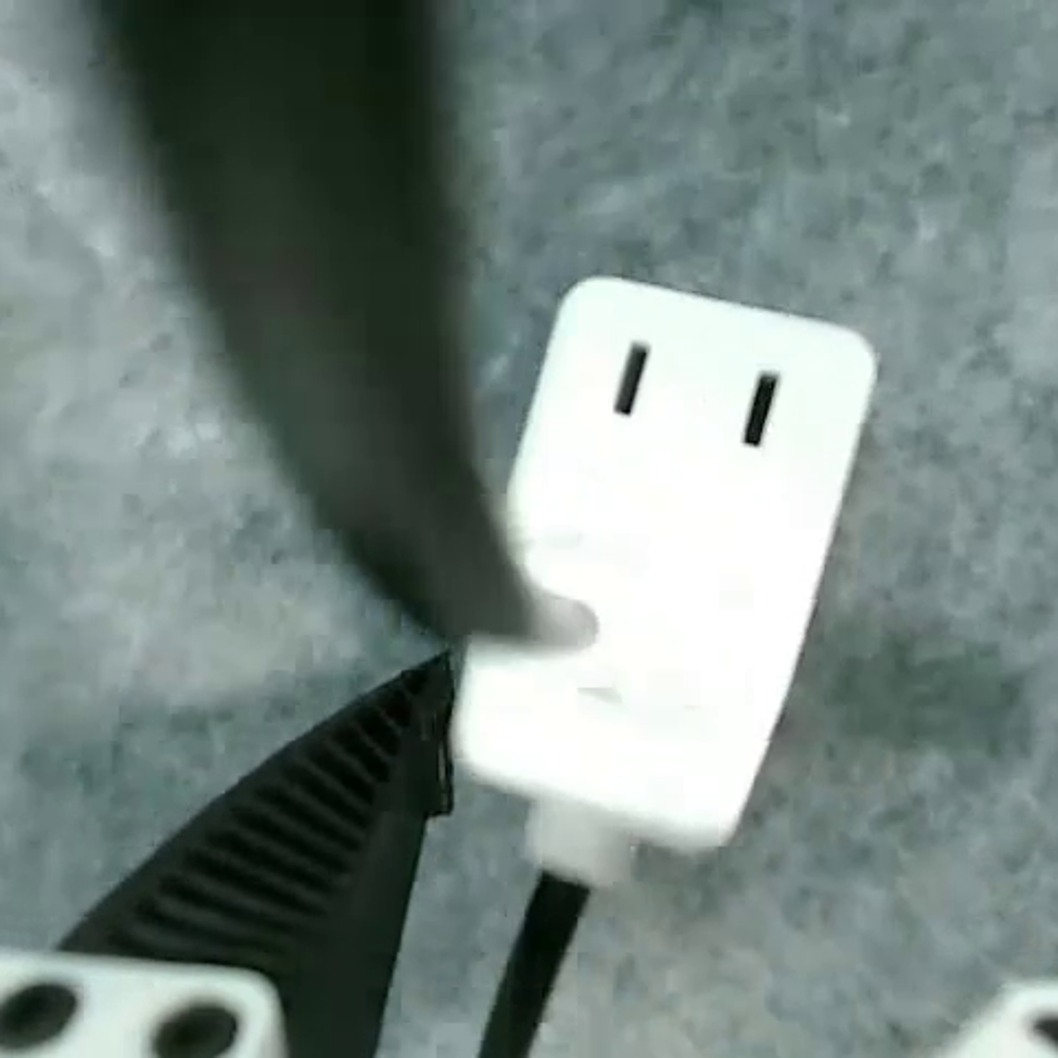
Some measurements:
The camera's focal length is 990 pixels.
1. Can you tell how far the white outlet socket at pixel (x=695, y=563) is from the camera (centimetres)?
Maybe 9.7 cm.
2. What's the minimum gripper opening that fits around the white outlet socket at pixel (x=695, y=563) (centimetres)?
I'd put it at 3.1 cm.
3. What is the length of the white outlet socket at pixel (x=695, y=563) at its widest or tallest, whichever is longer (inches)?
That's around 2.1 in.
